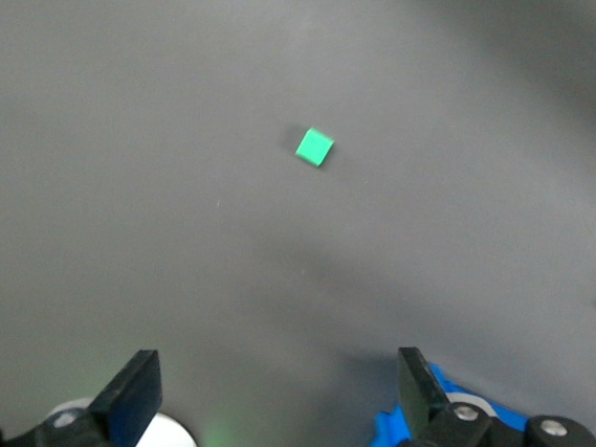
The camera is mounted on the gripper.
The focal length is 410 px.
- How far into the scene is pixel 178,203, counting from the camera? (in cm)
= 59.3
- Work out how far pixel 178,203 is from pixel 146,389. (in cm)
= 47.7
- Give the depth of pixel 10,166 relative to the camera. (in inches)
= 23.5
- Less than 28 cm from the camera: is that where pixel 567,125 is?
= No
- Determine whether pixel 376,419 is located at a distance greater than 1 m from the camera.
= No
